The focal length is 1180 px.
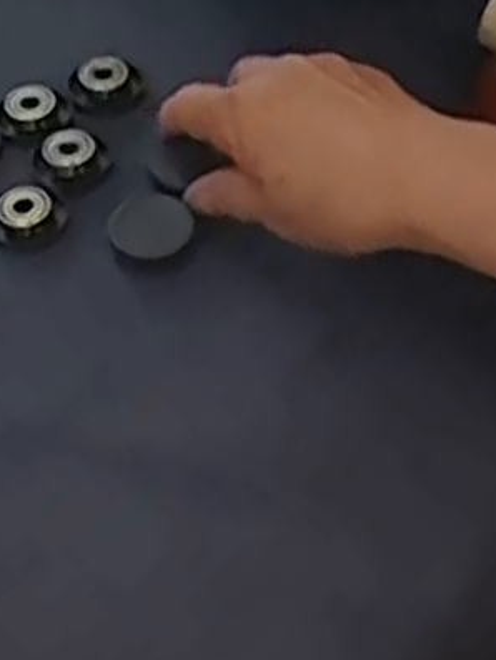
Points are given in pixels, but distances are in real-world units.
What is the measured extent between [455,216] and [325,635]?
0.145m

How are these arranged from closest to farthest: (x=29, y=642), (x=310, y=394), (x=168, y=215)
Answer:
1. (x=29, y=642)
2. (x=310, y=394)
3. (x=168, y=215)

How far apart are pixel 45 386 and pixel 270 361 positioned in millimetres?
82

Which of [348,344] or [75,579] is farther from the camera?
[348,344]

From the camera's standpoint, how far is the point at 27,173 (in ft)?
1.632

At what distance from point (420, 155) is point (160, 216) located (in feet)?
0.380

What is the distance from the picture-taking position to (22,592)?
381 millimetres

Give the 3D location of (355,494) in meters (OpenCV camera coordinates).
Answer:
(0.037, 0.057, 0.405)

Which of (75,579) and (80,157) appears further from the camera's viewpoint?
(80,157)

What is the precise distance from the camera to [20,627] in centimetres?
37.5

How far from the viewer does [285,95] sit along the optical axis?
425mm

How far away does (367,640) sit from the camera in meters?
0.376

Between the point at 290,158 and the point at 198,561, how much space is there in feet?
0.474

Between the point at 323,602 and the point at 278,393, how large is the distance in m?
0.078

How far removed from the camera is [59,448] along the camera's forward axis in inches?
16.21

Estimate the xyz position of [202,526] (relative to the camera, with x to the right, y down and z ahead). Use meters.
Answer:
(-0.015, 0.065, 0.393)

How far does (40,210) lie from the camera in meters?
0.483

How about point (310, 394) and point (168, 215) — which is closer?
point (310, 394)

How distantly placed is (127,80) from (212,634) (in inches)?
10.38

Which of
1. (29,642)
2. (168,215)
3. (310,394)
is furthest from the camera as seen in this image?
(168,215)

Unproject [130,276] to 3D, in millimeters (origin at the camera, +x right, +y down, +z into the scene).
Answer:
(-46, -21, 465)

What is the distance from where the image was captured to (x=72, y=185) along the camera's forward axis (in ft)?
1.634

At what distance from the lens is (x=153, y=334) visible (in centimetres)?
44.2
